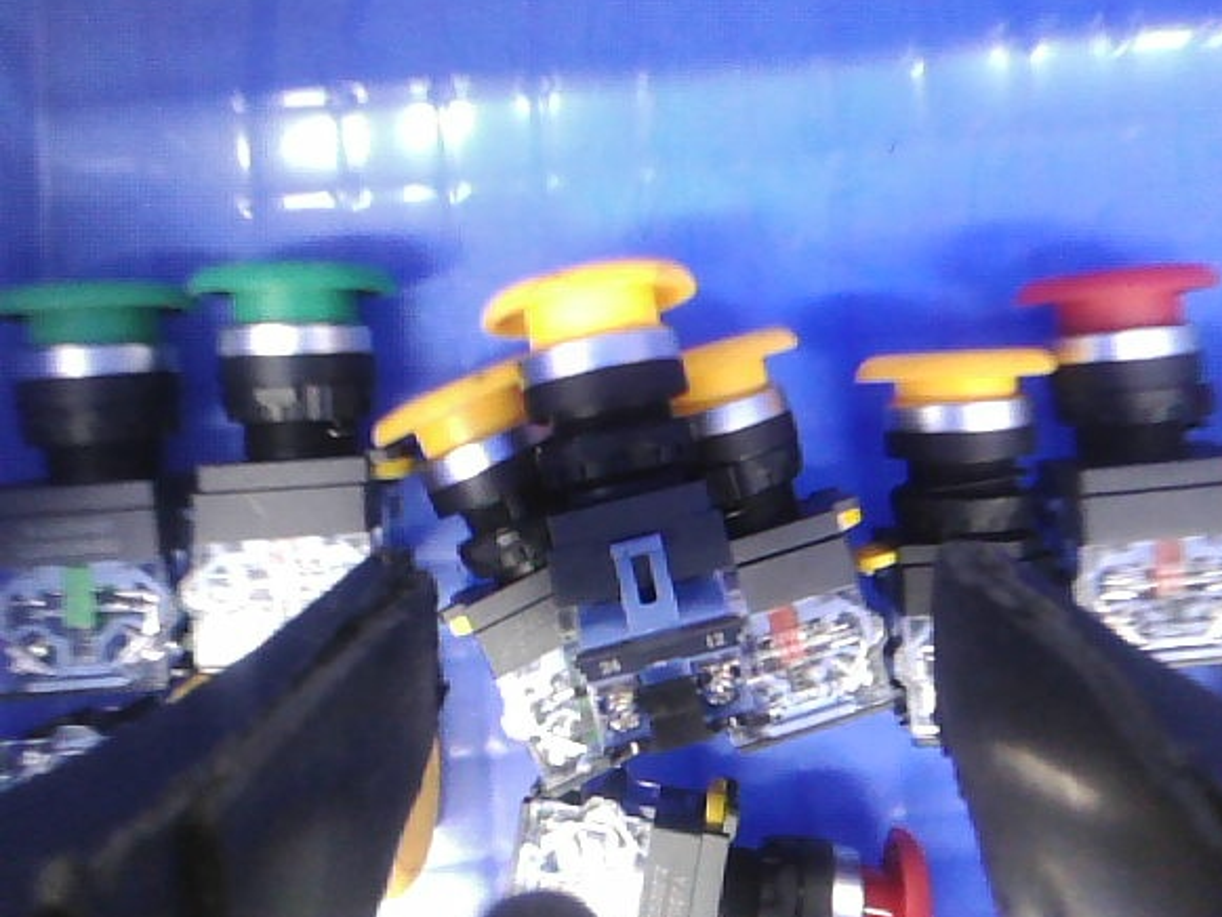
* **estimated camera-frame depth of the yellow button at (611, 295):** 17 cm.
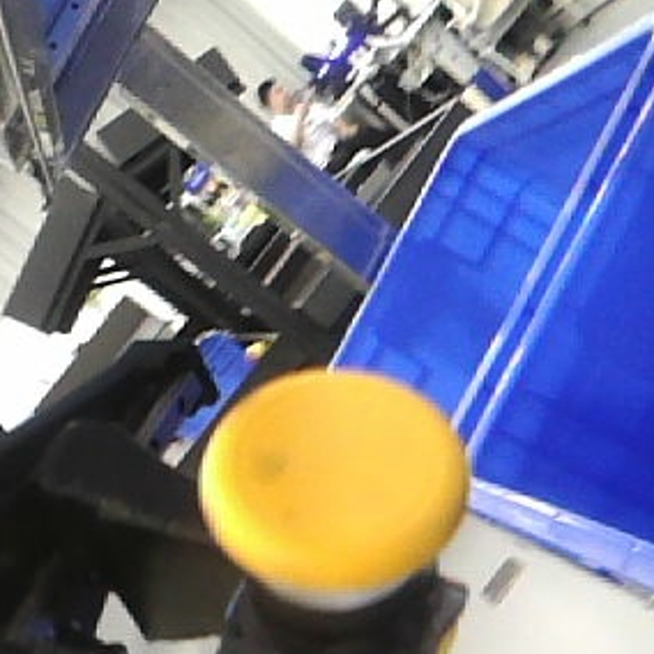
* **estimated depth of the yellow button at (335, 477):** 16 cm.
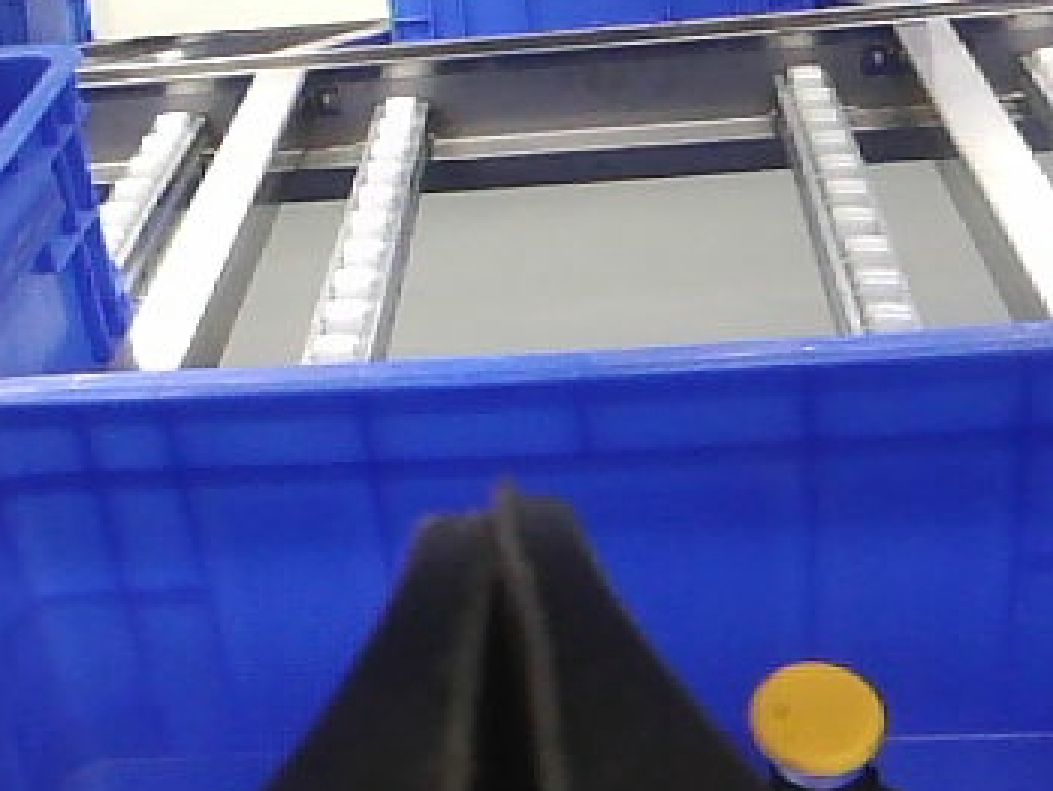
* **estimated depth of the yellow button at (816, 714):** 44 cm.
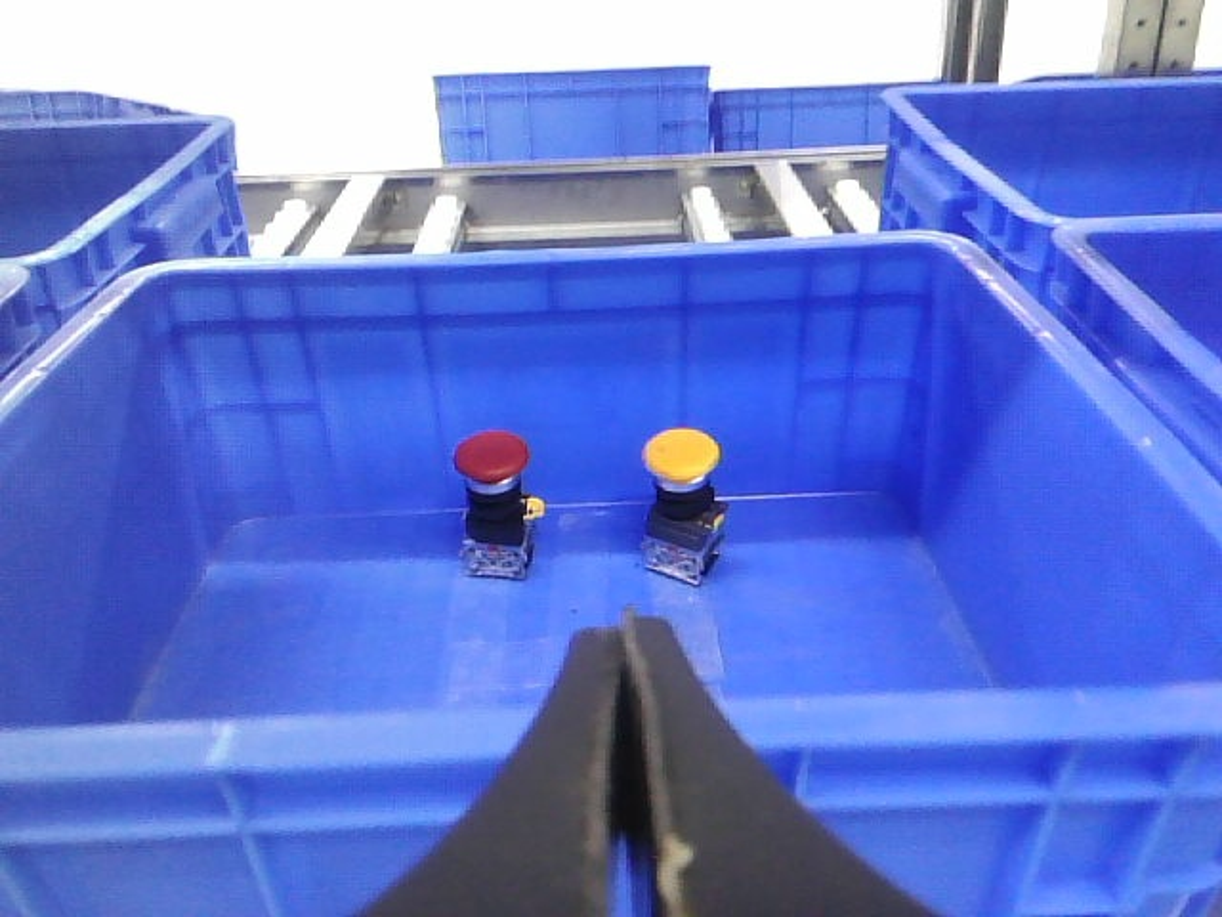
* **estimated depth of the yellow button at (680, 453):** 47 cm.
